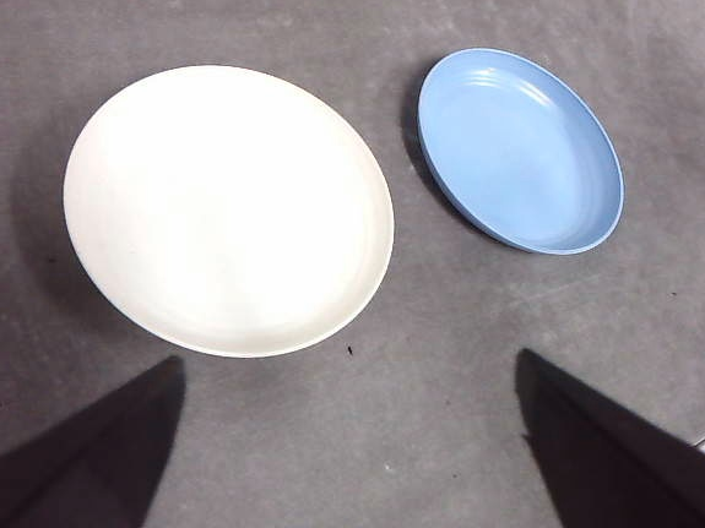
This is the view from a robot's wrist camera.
To reach the white plate located at (229, 211), the hand has to go left.
To line up with the blue plate located at (522, 147), the gripper must shift right.
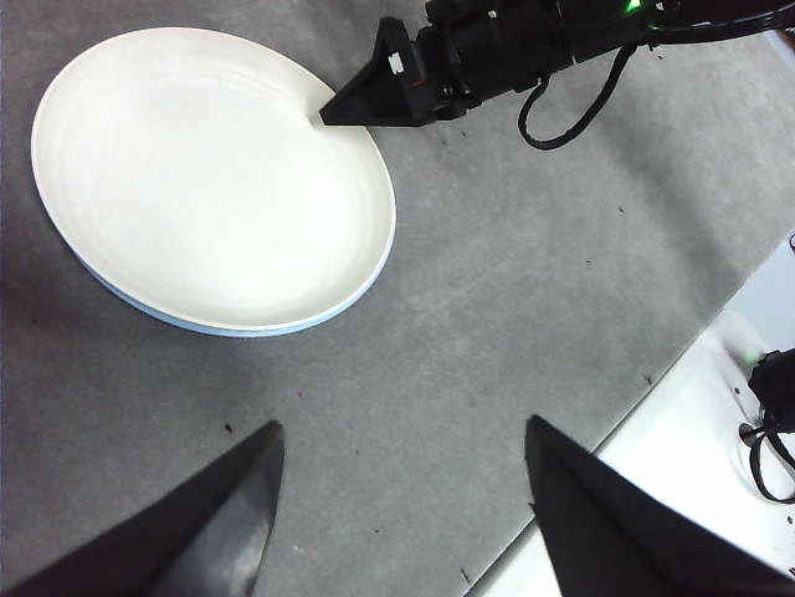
To reach the white plate located at (204, 174), the hand has to go left.
To line up with the white ledge located at (696, 460), the gripper must shift right.
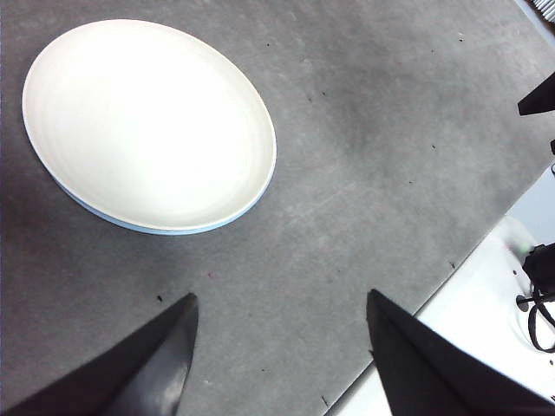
To reach the white plate located at (148, 121), the hand has to go left.
